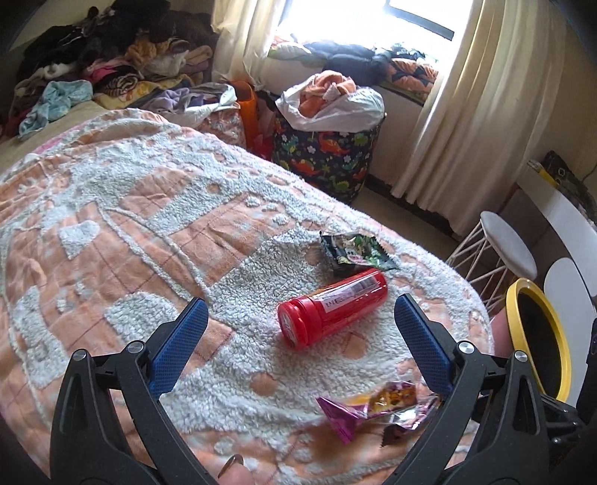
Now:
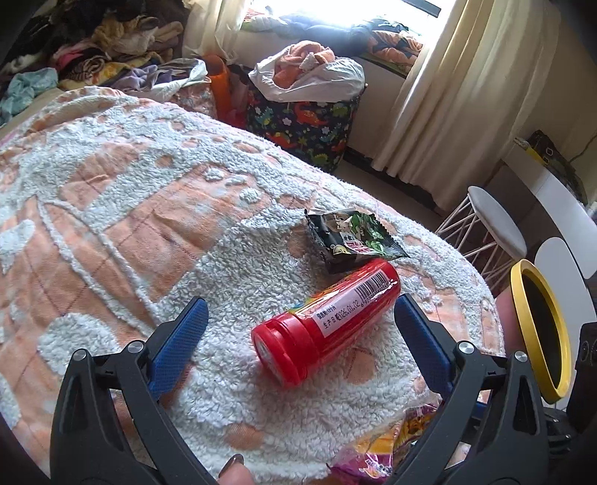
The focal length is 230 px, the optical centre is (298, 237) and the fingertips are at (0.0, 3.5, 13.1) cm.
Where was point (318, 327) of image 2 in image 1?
[323, 306]
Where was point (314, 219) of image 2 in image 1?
[327, 238]
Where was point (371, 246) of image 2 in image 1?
[369, 260]
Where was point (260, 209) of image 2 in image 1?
[287, 229]
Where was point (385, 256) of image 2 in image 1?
[379, 267]
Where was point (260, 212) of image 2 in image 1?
[287, 231]
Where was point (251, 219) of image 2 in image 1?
[281, 236]
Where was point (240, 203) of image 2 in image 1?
[272, 224]
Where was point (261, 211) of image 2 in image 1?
[288, 231]
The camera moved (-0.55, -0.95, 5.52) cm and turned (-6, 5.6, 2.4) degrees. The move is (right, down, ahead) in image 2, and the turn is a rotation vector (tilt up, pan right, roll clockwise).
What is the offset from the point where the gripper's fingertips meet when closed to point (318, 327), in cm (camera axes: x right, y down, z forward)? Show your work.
Same point in image 1: (323, 306)
Lens distortion: small
With the camera's turn undone = (323, 306) rotated by (6, -5.6, -2.4) degrees = (302, 280)
Parallax in y = 280 - 327 = -47 px
Pixels from centre = 280 - 237 = 43 px
Depth = (focal length * move down - pixels from centre * move ahead) / parallax = (230 * (-0.95) - 43 * 5.52) / (-47) = (-218.5 - 237.36) / (-47) = -455.86 / (-47) = 9.7 cm
Right of the camera: about 0.9 cm
Down from the camera: about 4.0 cm
Offset = (right, down, depth) - fingertips = (0.9, 4.0, 9.7) - (0.0, 3.5, 13.1) = (0.9, 0.5, -3.4) cm
Between the fingers? maybe
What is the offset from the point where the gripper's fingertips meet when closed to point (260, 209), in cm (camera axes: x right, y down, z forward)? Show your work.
Same point in image 1: (287, 229)
Lens distortion: small
With the camera's turn undone = (287, 229) rotated by (6, -5.6, -2.4) degrees = (263, 205)
Parallax in y = 205 - 209 = -4 px, too small to triangulate
Depth: about 14.9 cm
Right of the camera = (x - centre x) * depth / focal length = (260 - 298) * 14.9 / 230 = -2.5 cm
Down from the camera = (y - centre y) * depth / focal length = (209 - 237) * 14.9 / 230 = -1.8 cm
Offset = (right, down, depth) - fingertips = (-2.5, -1.8, 14.9) - (0.0, 3.5, 13.1) = (-2.5, -5.3, 1.8) cm
Between the fingers? no
